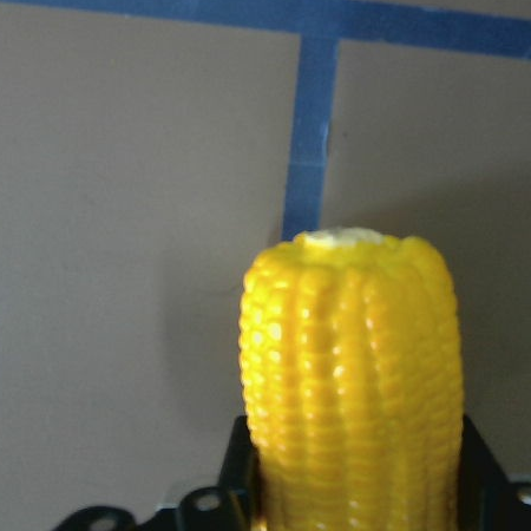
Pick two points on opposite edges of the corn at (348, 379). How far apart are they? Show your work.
True span ~ 4.9 cm
Edge pixels: (242, 379), (460, 379)
Span in the image = 460 - 242 = 218 px
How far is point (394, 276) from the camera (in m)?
0.114
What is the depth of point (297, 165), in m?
0.146
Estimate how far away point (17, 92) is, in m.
0.141
